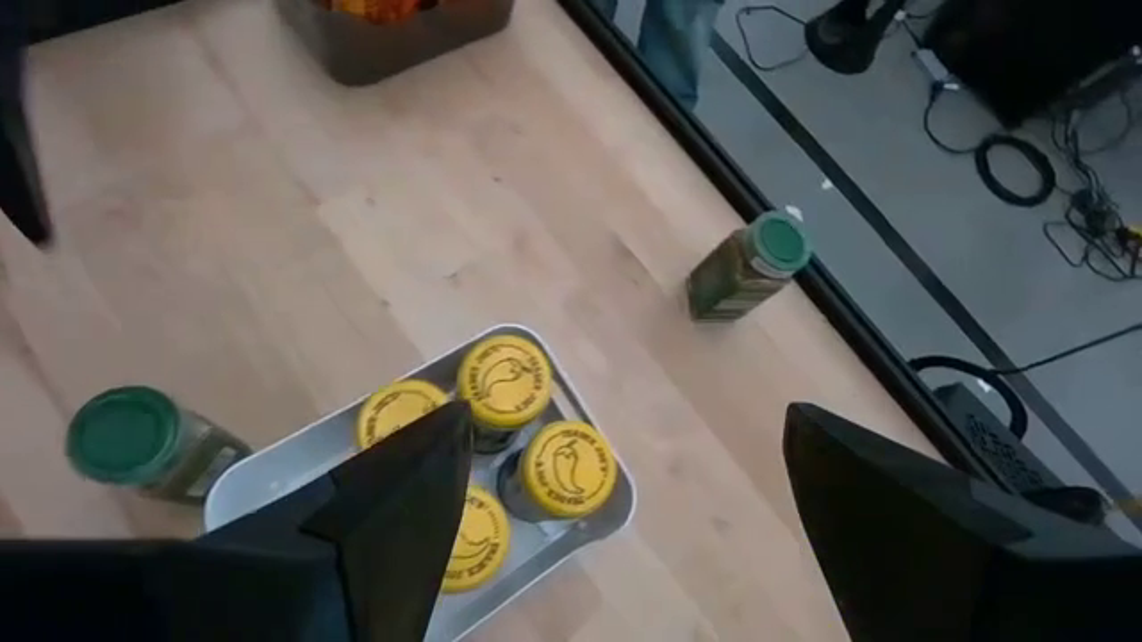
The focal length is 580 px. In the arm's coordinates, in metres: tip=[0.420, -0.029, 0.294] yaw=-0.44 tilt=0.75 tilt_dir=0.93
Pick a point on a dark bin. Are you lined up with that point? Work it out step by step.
Dark bin: at (363, 50)
Where the gripper would land, going straight down: (521, 504)
Offset right in the image ≈ -0.130 m
Offset up in the image ≈ 0.331 m
Image right, in the arm's axes = (cos(yaw), sin(yaw)) = (cos(-0.44), sin(-0.44)) = (0.905, -0.426)
Image up, in the arm's axes = (-sin(yaw), cos(yaw)) = (0.426, 0.905)
Move = offset right * image right + offset up * image up = -0.130 * (0.905, -0.426) + 0.331 * (0.426, 0.905) = (0.023, 0.355) m
Goal = tip + move = (0.420, -0.029) + (0.023, 0.355) = (0.443, 0.326) m
Distance to move = sqrt(0.023^2 + 0.355^2) = 0.356 m
Lined up (within 0.02 m)? 0.356 >= 0.02, so no
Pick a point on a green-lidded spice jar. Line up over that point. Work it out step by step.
Green-lidded spice jar: at (145, 446)
Where the gripper would land, going straight down: (521, 504)
Offset right in the image ≈ -0.172 m
Offset up in the image ≈ 0.018 m
Image right, in the arm's axes = (cos(yaw), sin(yaw)) = (cos(-0.44), sin(-0.44)) = (0.905, -0.426)
Image up, in the arm's axes = (-sin(yaw), cos(yaw)) = (0.426, 0.905)
Move = offset right * image right + offset up * image up = -0.172 * (0.905, -0.426) + 0.018 * (0.426, 0.905) = (-0.148, 0.090) m
Goal = tip + move = (0.420, -0.029) + (-0.148, 0.090) = (0.272, 0.061) m
Distance to move = sqrt((-0.148)^2 + 0.090^2) = 0.173 m
Lined up before the move (within 0.02 m)? 0.173 >= 0.02, so no
